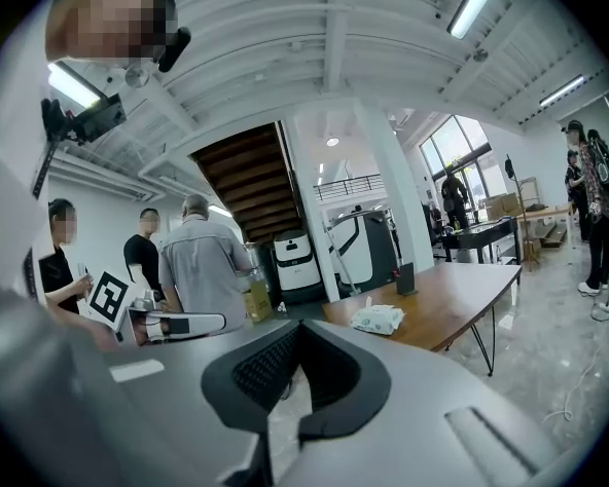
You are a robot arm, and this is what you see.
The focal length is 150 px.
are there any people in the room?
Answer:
yes, several people
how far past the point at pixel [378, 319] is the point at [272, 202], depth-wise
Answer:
2392 millimeters
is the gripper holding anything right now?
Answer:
no, the gripper's jaws are open and empty.
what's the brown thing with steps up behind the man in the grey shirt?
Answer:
it's a staircase seen from underneath.
